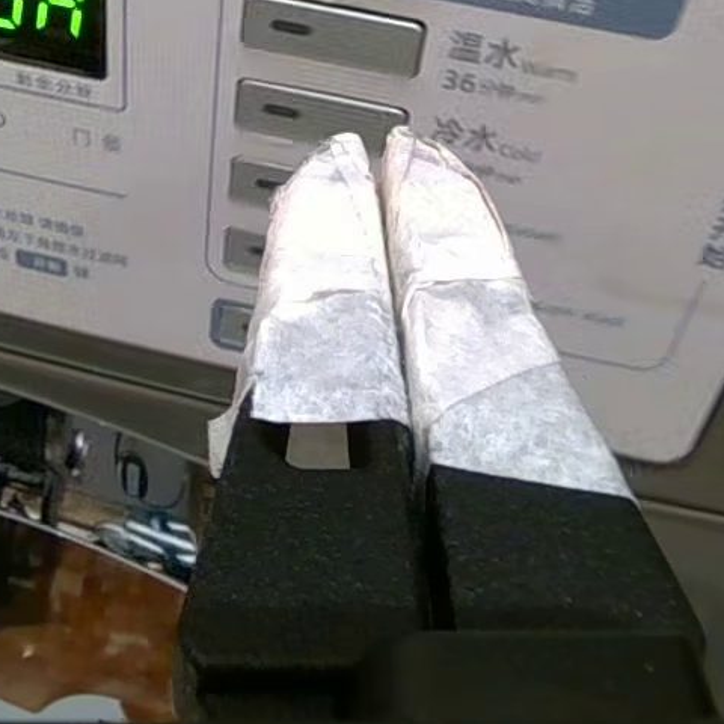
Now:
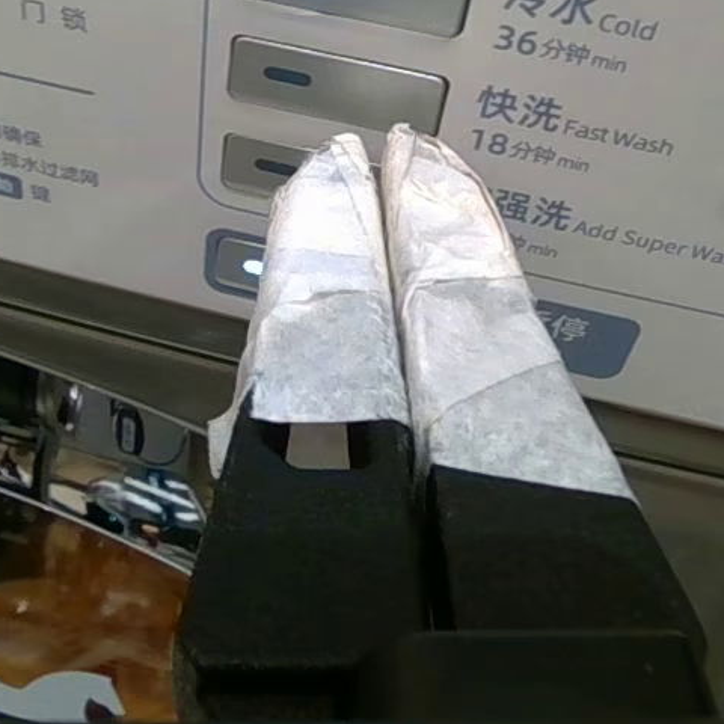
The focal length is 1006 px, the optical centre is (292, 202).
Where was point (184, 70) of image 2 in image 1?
[196, 180]
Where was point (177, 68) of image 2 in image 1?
[190, 179]
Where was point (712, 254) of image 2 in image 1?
[597, 316]
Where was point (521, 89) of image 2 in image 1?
hidden
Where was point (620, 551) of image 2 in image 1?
on the gripper
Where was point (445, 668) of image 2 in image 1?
on the gripper
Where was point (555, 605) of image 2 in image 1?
on the gripper
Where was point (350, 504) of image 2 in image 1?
on the gripper
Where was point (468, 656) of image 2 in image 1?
on the gripper
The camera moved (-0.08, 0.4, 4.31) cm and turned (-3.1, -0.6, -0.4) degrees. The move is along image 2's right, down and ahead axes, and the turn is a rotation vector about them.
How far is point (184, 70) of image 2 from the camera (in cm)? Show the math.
Same point in image 1: (196, 180)
Lens distortion: small
With the camera's turn undone = (196, 180) rotated by (3.1, 0.6, 0.4) degrees = (207, 125)
Disparity in y = 125 - 70 = 55 px
Pixels from centre = 125 - 202 = -77 px
Depth = (focal length · move down - pixels from centre · move ahead) / disparity = (1006 · 0.4 - (-77) · 4.31) / 55 = (402.4 - (-331.87)) / 55 = 734.27 / 55 = 13.4 cm
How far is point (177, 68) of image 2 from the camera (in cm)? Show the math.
Same point in image 1: (190, 179)
Lens distortion: small
With the camera's turn undone = (190, 179) rotated by (3.1, 0.6, 0.4) degrees = (201, 124)
Disparity in y = 124 - 68 = 56 px
Pixels from centre = 124 - 202 = -78 px
Depth = (focal length · move down - pixels from centre · move ahead) / disparity = (1006 · 0.4 - (-78) · 4.31) / 56 = (402.4 - (-336.18)) / 56 = 738.58 / 56 = 13.2 cm
